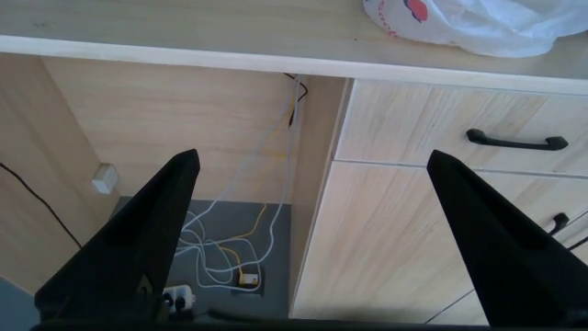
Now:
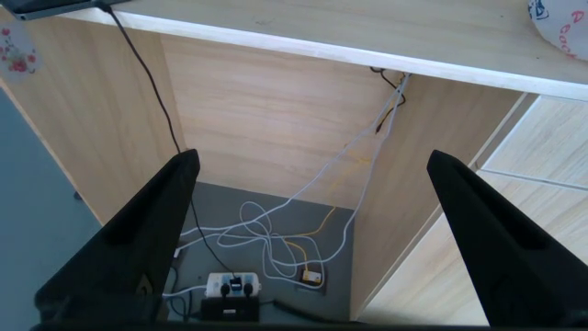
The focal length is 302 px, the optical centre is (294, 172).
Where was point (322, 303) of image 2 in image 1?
[259, 305]
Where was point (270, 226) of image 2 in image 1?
[203, 233]
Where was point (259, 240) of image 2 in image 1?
[192, 249]
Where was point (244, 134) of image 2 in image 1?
[158, 141]
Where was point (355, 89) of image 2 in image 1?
[257, 84]
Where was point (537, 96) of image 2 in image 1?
[353, 80]
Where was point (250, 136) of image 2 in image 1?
[164, 143]
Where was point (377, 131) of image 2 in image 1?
[290, 124]
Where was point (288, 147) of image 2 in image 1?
[206, 150]
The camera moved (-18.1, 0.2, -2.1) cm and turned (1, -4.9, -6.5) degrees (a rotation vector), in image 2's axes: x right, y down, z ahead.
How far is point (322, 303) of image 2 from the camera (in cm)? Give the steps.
Match in image 1: (259, 305)
Lens distortion: small
Without the rotation = (259, 305) rotated by (-1, 4.9, 6.5) degrees = (270, 307)
Parallax in x = 270 - 322 = -52 px
Pixels from centre = 270 - 294 = -24 px
Depth = (focal length × move right - pixels from centre × move ahead) / parallax = (302 × (-18.1) - (-24) × (-2.1)) / (-52) = (-5466.2 - 50.4) / (-52) = -5516.6 / (-52) = 106.1 cm
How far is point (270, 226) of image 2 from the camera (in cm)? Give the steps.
Match in image 1: (203, 233)
Lens distortion: small
Without the rotation = (203, 233) rotated by (-1, 4.9, 6.5) degrees = (224, 228)
Parallax in x = 224 - 270 = -46 px
Pixels from centre = 224 - 294 = -70 px
Depth = (focal length × move right - pixels from centre × move ahead) / parallax = (302 × (-18.1) - (-70) × (-2.1)) / (-46) = (-5466.2 - 147) / (-46) = -5613.2 / (-46) = 122.0 cm
